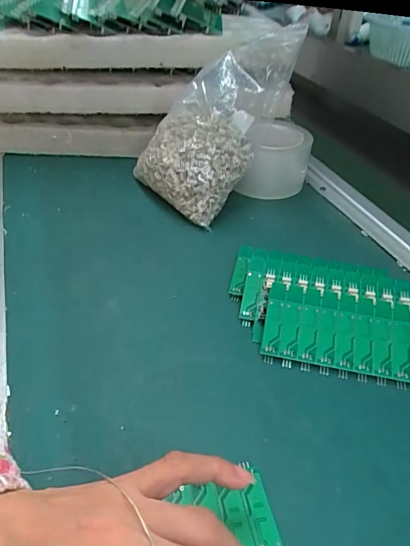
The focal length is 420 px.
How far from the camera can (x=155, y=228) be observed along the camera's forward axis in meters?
0.454

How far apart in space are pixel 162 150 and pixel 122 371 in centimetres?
25.2

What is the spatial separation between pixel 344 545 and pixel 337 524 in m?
0.011

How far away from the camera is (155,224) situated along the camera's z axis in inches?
18.10

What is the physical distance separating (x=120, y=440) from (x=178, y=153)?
0.974 feet

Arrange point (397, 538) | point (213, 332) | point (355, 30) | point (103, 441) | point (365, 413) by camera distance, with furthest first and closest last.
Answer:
1. point (355, 30)
2. point (213, 332)
3. point (365, 413)
4. point (103, 441)
5. point (397, 538)

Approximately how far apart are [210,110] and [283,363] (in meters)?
0.286

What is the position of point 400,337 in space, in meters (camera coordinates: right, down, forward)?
(0.151, 0.050, 0.322)

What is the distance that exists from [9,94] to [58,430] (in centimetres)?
43.1

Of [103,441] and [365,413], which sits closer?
[103,441]

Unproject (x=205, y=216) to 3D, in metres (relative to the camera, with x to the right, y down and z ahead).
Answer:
(0.000, -0.061, 0.452)

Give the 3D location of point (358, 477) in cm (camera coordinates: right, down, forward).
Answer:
(9.3, 12.4, 25.5)

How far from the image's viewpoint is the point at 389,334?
323 mm

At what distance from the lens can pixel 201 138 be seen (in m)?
0.448

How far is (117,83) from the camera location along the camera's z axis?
529 mm

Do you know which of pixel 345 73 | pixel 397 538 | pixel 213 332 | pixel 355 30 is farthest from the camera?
pixel 355 30

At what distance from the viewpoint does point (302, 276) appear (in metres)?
0.361

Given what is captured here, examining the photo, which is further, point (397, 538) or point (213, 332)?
point (213, 332)

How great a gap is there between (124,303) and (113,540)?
0.730 feet

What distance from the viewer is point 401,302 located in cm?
34.2

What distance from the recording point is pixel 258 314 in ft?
1.132

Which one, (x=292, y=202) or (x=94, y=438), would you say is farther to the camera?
(x=292, y=202)

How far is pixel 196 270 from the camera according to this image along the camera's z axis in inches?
15.33
